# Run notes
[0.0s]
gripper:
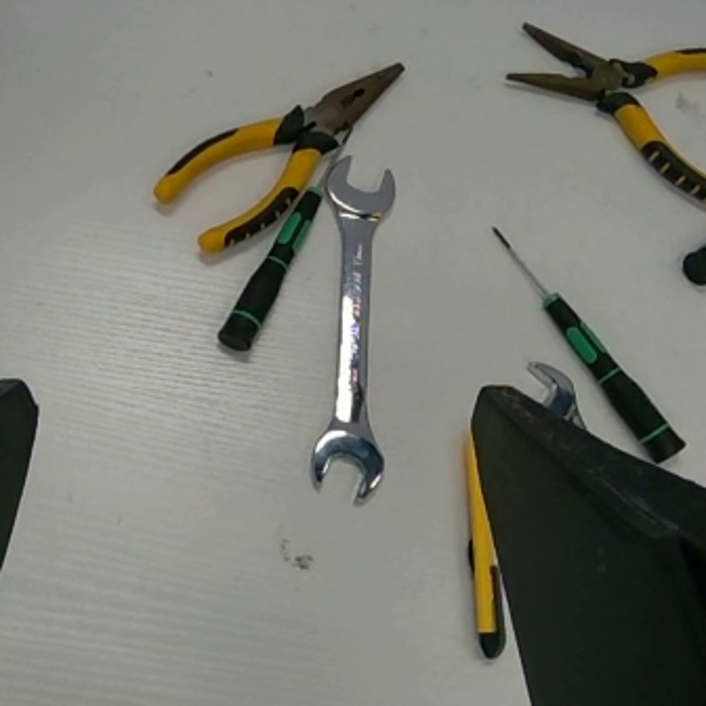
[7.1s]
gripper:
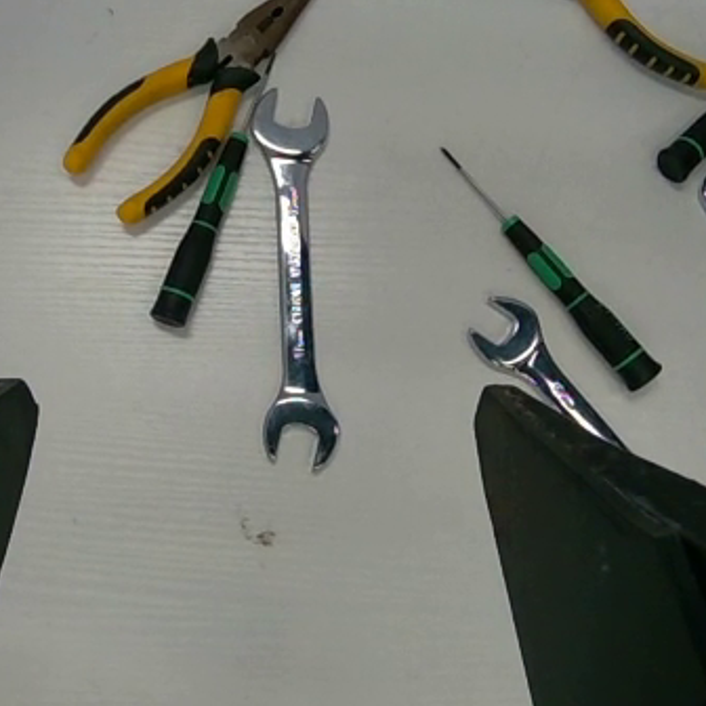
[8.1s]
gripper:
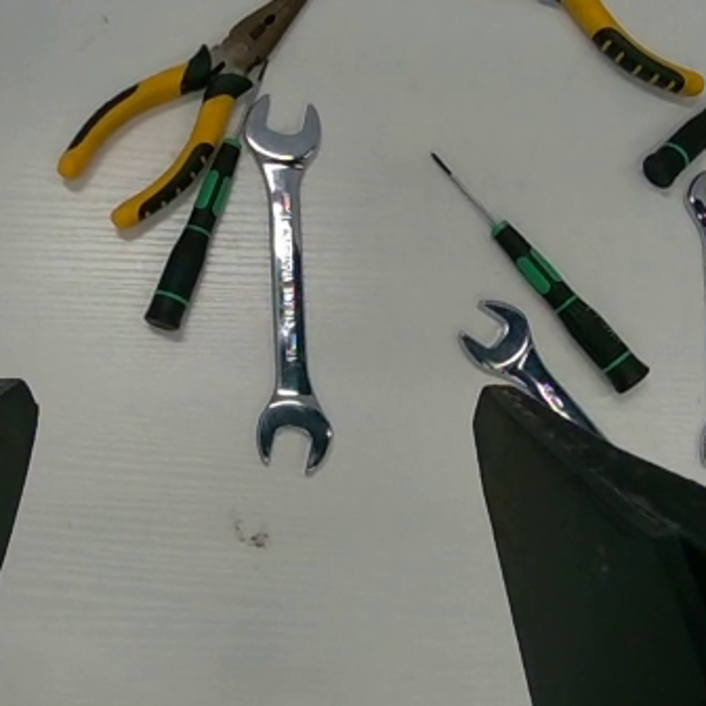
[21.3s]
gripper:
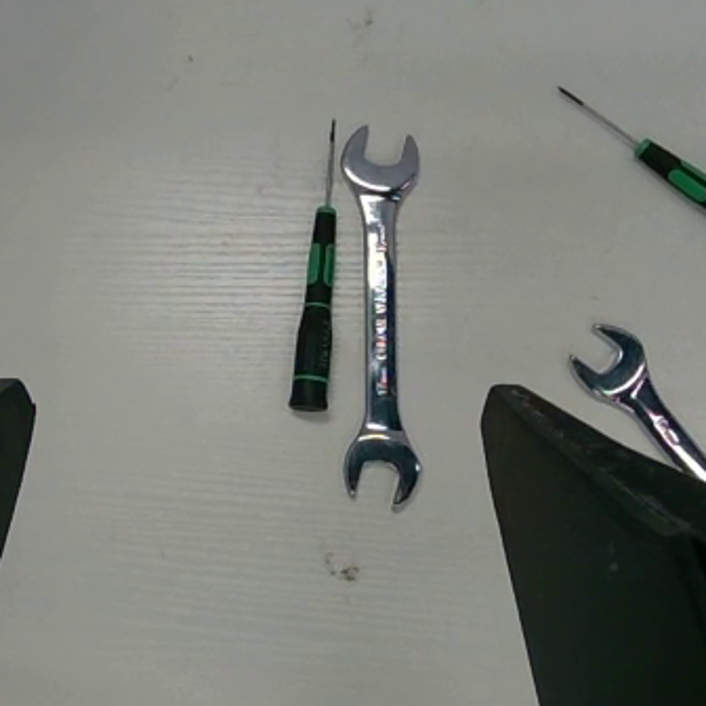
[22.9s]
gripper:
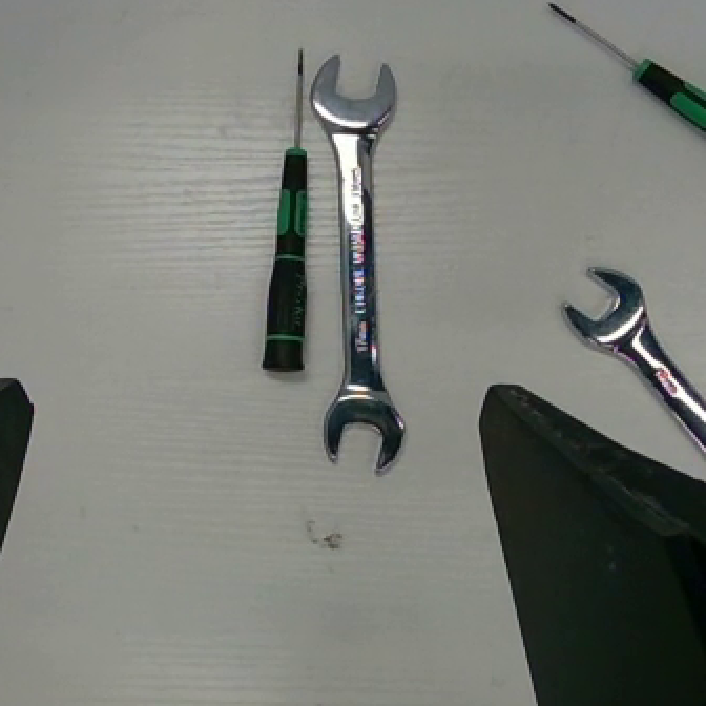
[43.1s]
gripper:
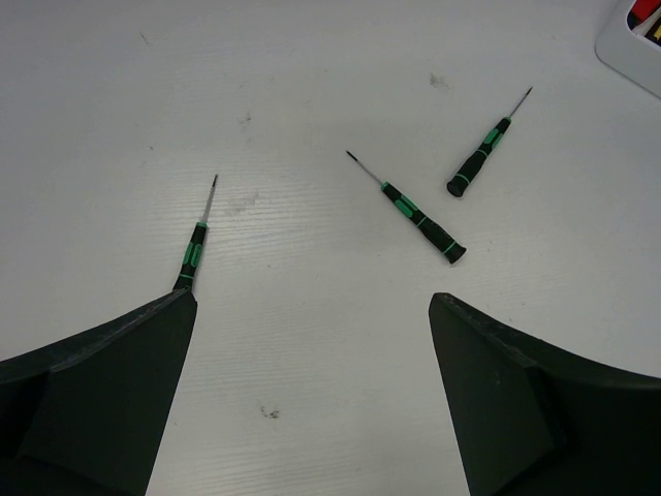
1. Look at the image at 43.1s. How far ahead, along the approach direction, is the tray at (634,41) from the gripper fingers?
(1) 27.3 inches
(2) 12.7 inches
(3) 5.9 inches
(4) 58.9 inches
2
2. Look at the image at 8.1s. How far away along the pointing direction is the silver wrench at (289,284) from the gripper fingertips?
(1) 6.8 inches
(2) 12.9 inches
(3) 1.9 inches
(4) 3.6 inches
1
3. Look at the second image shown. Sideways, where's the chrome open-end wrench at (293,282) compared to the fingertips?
right by 0.4 inches
